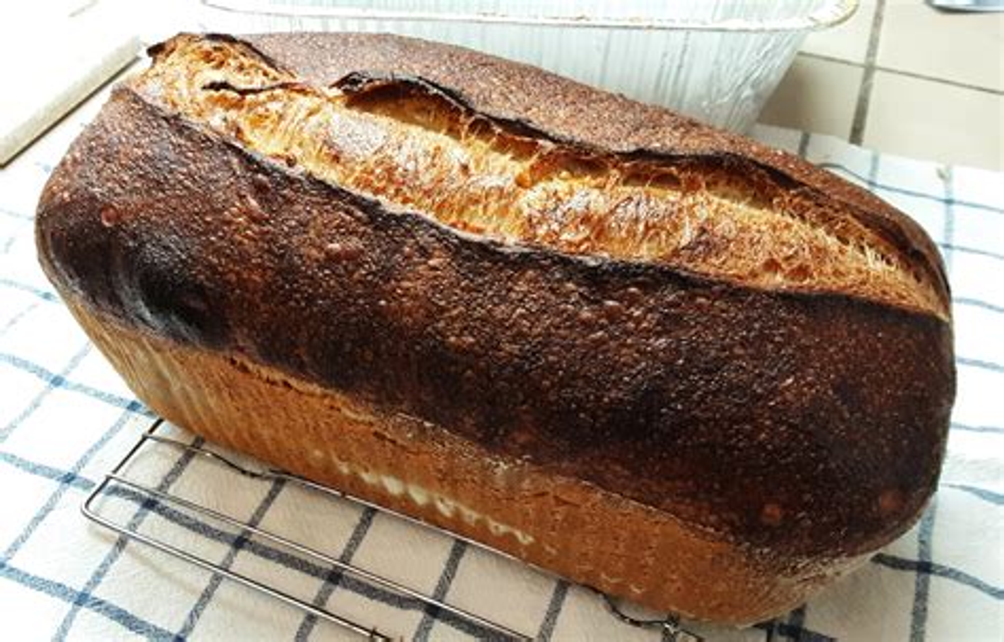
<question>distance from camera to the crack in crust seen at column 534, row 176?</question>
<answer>42.7 cm</answer>
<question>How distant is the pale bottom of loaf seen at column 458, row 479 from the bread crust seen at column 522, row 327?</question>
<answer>6.3 cm</answer>
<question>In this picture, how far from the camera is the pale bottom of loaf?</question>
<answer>43.6 cm</answer>
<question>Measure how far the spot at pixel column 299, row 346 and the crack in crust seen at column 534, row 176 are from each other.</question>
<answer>8.6 cm</answer>
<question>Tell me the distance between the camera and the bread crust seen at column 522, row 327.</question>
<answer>39.8 cm</answer>
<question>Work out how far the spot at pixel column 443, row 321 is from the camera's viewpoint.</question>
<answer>40.4 cm</answer>
